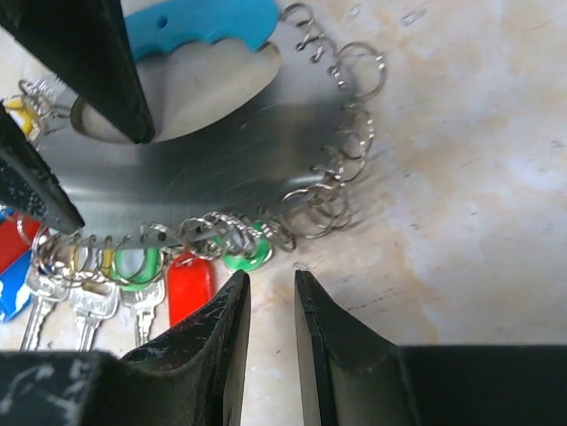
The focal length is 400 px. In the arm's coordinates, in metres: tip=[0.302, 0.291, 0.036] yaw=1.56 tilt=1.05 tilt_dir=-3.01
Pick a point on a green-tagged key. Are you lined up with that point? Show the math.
Green-tagged key: at (133, 270)
Spot straight below the gripper: (287, 280)
Offset right in the picture ≈ -0.075 m
Offset up in the picture ≈ 0.005 m
Picture right, in the arm's axes = (cos(yaw), sin(yaw)) = (cos(1.56), sin(1.56)) = (0.011, 1.000)
Picture up, in the arm's axes = (-sin(yaw), cos(yaw)) = (-1.000, 0.011)
Move = offset right × picture right + offset up × picture up = -0.075 × (0.011, 1.000) + 0.005 × (-1.000, 0.011) = (-0.006, -0.075) m
New position = tip + move = (0.302, 0.291) + (-0.006, -0.075) = (0.296, 0.216) m
Distance to move = √((-0.006)² + (-0.075)²) = 0.075 m
Lined up (within 0.02 m)? 0.075 ≥ 0.02, so no
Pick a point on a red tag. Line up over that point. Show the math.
Red tag: at (190, 282)
Spot straight below the gripper: (287, 280)
Offset right in the picture ≈ -0.044 m
Offset up in the picture ≈ 0.000 m
Picture right, in the arm's axes = (cos(yaw), sin(yaw)) = (cos(1.56), sin(1.56)) = (0.011, 1.000)
Picture up, in the arm's axes = (-sin(yaw), cos(yaw)) = (-1.000, 0.011)
Move = offset right × picture right + offset up × picture up = -0.044 × (0.011, 1.000) + 0.000 × (-1.000, 0.011) = (0.000, -0.044) m
New position = tip + move = (0.302, 0.291) + (0.000, -0.044) = (0.302, 0.247) m
Distance to move = √(0.000² + (-0.044)²) = 0.044 m
Lined up already (within 0.02 m)? 0.044 ≥ 0.02, so no
